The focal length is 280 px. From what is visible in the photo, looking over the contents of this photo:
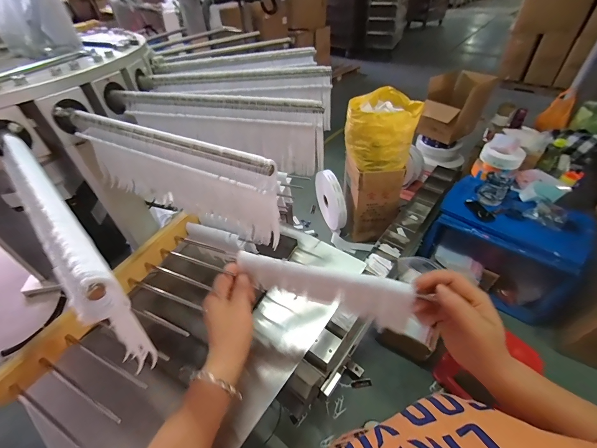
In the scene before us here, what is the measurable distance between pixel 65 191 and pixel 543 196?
1945 mm

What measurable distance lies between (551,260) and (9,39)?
5.638 feet

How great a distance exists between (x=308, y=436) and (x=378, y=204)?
1.20 m

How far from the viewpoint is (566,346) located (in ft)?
4.50

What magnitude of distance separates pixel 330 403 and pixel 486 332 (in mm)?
1175

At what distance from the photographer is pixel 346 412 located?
1.23 m

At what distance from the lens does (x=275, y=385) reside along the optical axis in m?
0.37

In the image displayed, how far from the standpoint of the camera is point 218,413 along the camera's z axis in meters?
0.30

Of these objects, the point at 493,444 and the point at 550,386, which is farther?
the point at 550,386

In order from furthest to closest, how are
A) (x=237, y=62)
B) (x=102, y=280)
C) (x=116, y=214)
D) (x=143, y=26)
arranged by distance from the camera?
1. (x=143, y=26)
2. (x=116, y=214)
3. (x=237, y=62)
4. (x=102, y=280)

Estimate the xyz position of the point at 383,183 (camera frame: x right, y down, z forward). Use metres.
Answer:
(0.467, -0.224, 1.539)

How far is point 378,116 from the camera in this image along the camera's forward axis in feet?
4.33

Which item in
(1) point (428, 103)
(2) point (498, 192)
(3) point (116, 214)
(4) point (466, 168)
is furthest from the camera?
(4) point (466, 168)

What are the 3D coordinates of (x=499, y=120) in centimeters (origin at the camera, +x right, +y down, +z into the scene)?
(134.8, -69.0, 187.9)

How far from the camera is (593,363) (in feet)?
4.38

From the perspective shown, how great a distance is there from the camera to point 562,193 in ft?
4.86

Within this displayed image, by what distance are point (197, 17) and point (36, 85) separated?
0.55 m

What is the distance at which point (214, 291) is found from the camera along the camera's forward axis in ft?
1.11

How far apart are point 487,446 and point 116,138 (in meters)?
0.40

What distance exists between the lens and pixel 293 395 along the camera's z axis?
3.467ft

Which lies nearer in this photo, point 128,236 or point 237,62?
point 237,62

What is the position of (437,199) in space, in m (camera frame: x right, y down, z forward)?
(0.832, -0.148, 1.675)

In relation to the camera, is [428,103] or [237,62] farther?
[428,103]
